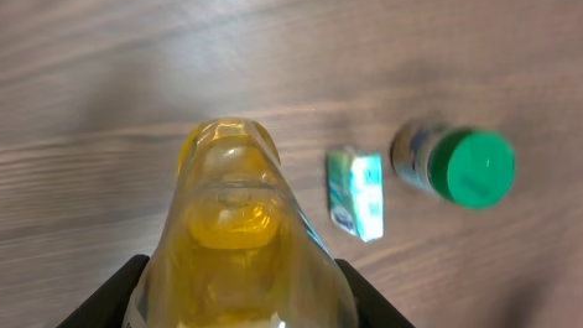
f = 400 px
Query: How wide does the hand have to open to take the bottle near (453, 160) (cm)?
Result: Approximately 6.1 cm
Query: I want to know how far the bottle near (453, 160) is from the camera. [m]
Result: Approximately 0.324 m
